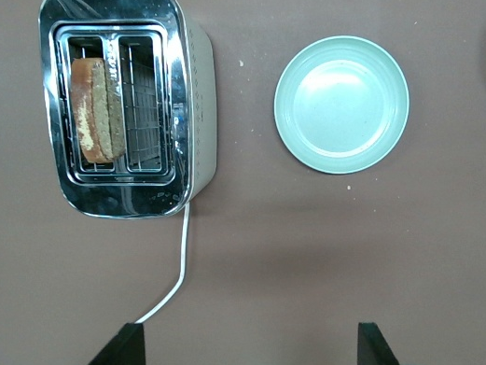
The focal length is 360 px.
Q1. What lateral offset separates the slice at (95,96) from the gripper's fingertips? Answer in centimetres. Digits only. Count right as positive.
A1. -16.3

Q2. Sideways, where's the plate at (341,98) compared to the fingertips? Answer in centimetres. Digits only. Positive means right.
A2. 11.0

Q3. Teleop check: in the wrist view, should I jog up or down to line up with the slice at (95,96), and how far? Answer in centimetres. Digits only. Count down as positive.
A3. -13.9

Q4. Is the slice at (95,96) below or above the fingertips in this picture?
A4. above

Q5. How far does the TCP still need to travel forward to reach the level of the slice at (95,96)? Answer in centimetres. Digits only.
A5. 19.3

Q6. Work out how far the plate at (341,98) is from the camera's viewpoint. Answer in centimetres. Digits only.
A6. 54.4

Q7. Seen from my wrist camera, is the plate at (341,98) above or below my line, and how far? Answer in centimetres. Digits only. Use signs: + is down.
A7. -17.1

